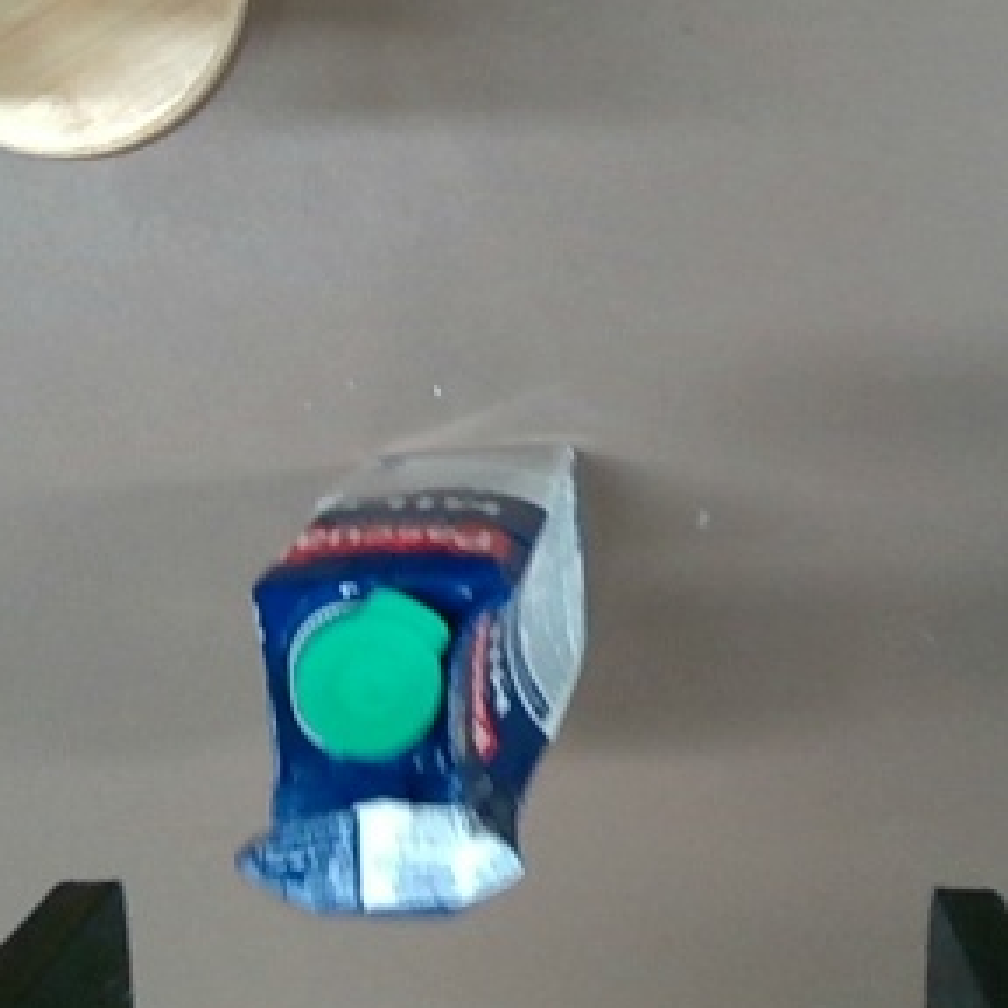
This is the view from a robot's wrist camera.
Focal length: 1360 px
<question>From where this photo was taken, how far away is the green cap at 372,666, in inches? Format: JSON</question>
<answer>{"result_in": 11.3}</answer>
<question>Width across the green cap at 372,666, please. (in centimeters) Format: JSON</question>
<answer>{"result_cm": 3.2}</answer>
